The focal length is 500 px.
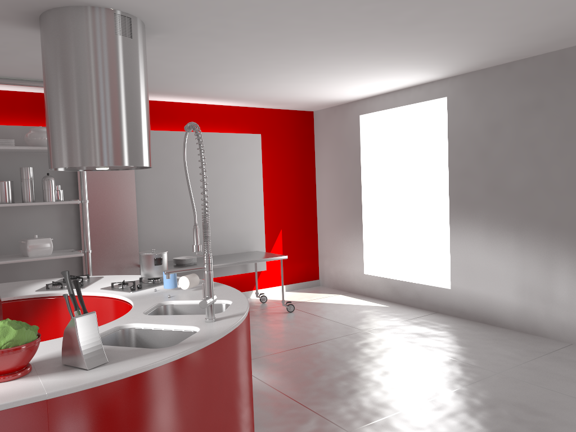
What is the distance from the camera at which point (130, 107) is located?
3.12 metres

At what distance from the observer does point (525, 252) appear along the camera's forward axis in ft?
15.6

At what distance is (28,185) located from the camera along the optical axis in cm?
463

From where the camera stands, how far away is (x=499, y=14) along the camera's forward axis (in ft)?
11.1

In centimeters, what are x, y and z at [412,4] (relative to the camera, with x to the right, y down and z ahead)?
(78, -133, 313)

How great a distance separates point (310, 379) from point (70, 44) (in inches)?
112

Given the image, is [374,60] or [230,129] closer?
[374,60]

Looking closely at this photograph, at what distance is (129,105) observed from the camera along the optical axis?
3118mm

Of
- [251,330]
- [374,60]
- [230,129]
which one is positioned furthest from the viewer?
[230,129]

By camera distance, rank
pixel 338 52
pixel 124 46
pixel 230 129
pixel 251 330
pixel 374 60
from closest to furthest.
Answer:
pixel 124 46
pixel 338 52
pixel 374 60
pixel 251 330
pixel 230 129

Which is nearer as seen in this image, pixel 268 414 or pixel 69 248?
pixel 268 414

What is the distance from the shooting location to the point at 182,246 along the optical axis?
235 inches

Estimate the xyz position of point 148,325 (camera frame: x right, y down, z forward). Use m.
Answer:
(-0.64, 0.50, 2.28)

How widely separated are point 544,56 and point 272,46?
97.9 inches

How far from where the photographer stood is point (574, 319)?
441 cm

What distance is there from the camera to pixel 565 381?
3.62 meters

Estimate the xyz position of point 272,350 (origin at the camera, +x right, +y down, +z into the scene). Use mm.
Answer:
(-141, 1232, 4561)

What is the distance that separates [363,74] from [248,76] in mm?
1168

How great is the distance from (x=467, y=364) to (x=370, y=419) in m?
1.29

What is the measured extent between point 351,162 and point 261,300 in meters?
2.19

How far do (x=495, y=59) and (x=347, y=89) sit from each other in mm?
1709

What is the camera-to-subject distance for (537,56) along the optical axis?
4538mm

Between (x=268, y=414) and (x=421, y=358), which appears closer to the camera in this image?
(x=268, y=414)
